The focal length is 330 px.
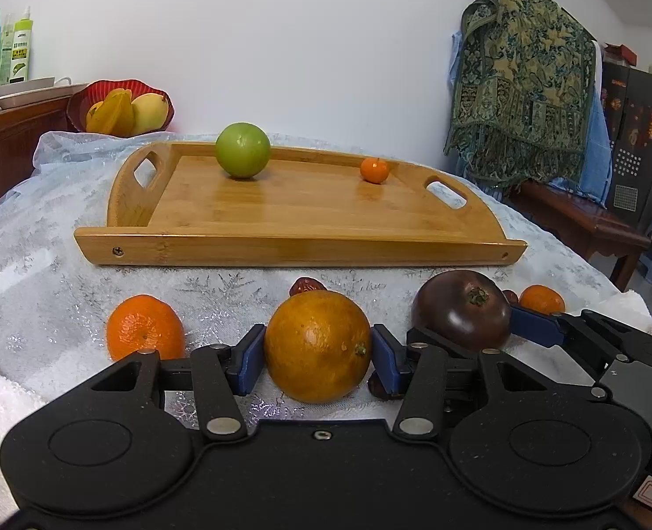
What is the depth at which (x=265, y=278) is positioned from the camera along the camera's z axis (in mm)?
218

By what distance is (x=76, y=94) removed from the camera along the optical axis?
0.436m

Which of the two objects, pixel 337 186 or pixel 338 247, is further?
pixel 337 186

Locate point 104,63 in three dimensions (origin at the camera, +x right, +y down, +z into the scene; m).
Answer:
(-0.509, -0.457, 0.519)

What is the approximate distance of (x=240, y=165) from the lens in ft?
1.048

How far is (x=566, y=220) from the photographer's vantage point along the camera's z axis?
618 millimetres

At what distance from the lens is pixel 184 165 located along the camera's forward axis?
0.356 metres

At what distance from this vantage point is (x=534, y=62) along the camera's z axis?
0.685 meters

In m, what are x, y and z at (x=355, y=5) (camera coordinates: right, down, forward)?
(0.075, -0.617, 0.606)

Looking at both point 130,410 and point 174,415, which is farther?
point 174,415

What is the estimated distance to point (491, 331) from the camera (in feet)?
0.550

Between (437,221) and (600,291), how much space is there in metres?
0.248

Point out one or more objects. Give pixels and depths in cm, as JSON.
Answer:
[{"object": "draped chair", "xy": [521, 83], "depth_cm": 69.8}, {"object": "wooden tray", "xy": [297, 248], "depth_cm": 22.1}, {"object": "mandarin", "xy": [144, 326], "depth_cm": 13.2}, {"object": "green apple", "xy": [243, 149], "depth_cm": 31.3}, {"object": "red fruit bowl", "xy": [120, 107], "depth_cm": 41.2}, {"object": "small tangerine", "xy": [374, 169], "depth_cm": 39.9}]

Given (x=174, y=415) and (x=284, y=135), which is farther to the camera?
(x=284, y=135)

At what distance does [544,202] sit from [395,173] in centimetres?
49.0

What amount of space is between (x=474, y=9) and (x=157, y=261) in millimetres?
969

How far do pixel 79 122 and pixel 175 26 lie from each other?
0.317 meters

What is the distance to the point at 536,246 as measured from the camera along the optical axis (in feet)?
1.251
